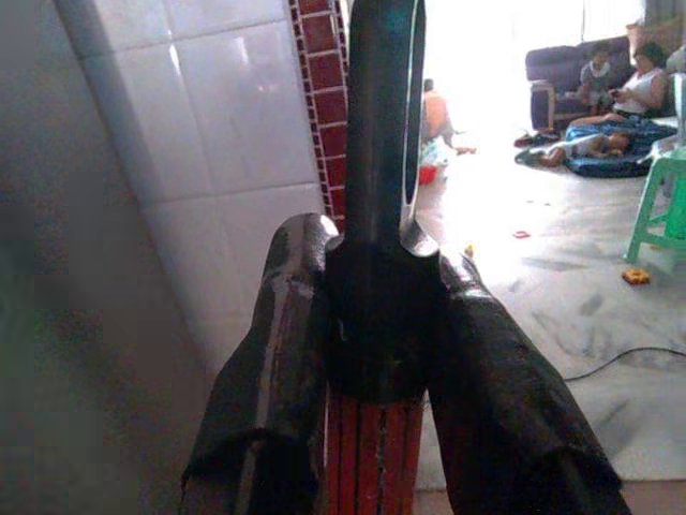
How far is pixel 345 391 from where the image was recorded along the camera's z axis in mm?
83

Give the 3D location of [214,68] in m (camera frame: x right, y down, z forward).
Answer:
(-0.207, -0.290, 0.679)

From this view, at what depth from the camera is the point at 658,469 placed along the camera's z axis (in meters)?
0.944

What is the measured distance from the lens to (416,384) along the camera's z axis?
81mm

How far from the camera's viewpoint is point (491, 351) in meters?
0.065

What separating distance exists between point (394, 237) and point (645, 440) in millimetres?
1245

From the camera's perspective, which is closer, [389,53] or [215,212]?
[389,53]

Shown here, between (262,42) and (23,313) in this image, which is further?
(262,42)

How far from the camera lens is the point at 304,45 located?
2.126ft

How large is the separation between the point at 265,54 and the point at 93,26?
0.272m

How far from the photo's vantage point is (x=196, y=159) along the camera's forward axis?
2.441 ft

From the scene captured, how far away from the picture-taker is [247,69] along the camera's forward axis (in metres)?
0.673

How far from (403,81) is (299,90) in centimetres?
65.3

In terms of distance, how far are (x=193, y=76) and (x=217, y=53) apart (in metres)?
0.055

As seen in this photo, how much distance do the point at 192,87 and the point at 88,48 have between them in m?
0.171

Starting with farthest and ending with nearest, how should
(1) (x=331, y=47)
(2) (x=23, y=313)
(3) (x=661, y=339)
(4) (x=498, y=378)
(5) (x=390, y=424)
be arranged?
(3) (x=661, y=339)
(1) (x=331, y=47)
(2) (x=23, y=313)
(5) (x=390, y=424)
(4) (x=498, y=378)

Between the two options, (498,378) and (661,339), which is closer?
(498,378)

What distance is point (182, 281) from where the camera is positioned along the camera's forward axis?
0.847 metres

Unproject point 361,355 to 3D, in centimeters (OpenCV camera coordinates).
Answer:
(0.2, 1.8, 7.8)

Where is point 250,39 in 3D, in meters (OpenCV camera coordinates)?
(-0.147, -0.323, 0.655)

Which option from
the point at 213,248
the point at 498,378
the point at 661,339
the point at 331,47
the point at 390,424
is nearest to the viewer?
the point at 498,378

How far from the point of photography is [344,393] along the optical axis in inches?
3.30

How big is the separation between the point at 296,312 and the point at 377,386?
0.023 meters
